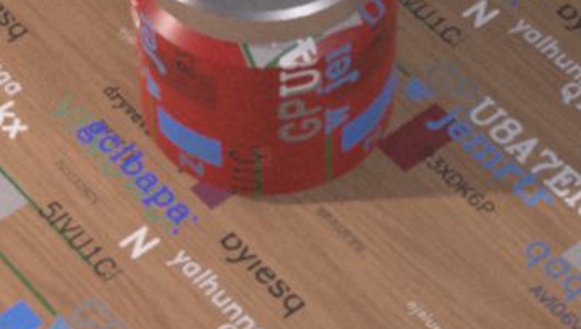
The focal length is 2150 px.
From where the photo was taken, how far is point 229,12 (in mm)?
664

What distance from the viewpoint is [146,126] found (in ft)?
2.481

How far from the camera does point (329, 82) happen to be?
0.690 m

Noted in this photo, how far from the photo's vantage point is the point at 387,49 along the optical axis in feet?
2.327

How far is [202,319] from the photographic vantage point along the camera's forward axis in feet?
2.320

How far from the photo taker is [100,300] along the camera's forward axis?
0.712 m

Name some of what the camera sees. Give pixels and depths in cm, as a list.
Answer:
- jar (265, 13): 66.3 cm
